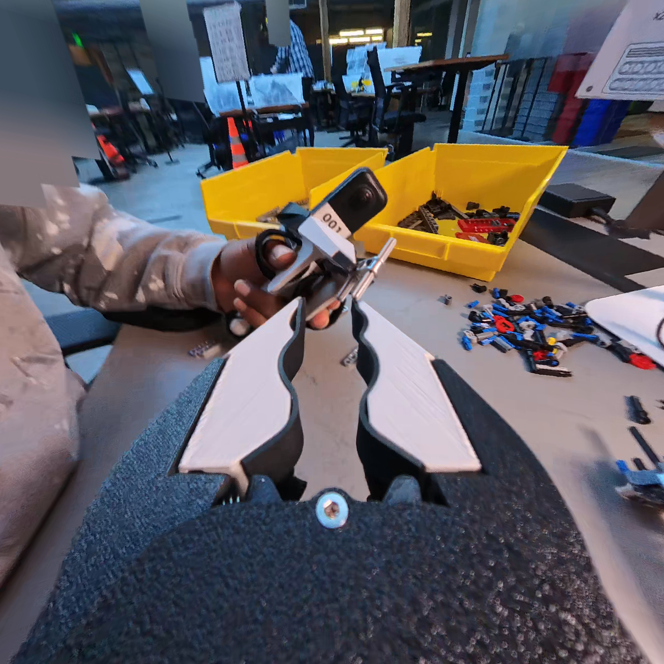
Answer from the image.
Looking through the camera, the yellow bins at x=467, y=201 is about 54.7 cm away.
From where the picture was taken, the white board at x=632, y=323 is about 27.4 cm away.
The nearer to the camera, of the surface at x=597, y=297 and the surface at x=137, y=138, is the surface at x=597, y=297.
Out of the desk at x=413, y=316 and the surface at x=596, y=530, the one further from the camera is the desk at x=413, y=316.
